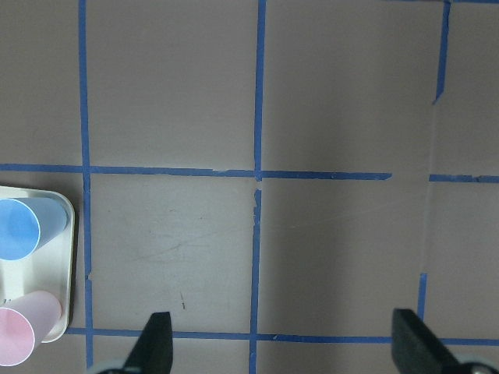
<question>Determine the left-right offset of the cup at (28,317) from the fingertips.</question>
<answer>Left by 29.2 cm.</answer>
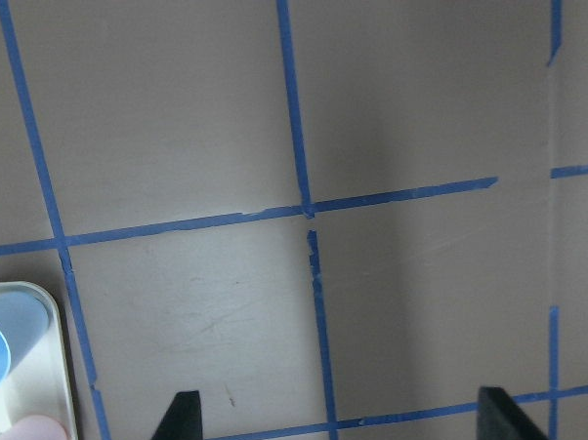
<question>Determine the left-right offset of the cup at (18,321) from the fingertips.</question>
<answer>Left by 26.1 cm.</answer>
